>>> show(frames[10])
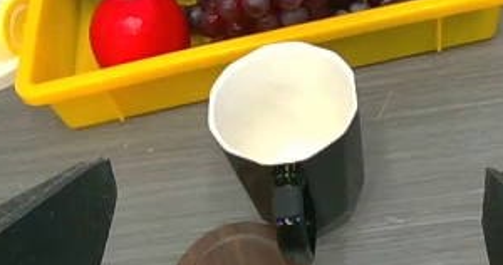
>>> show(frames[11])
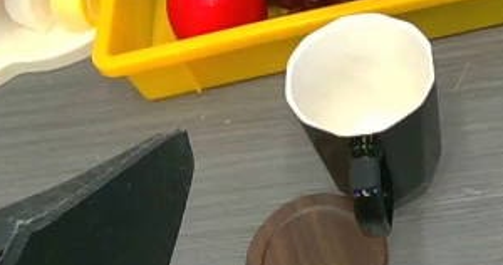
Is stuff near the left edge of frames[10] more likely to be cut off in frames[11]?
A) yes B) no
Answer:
B
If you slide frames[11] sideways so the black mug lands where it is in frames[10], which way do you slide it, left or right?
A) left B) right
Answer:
A
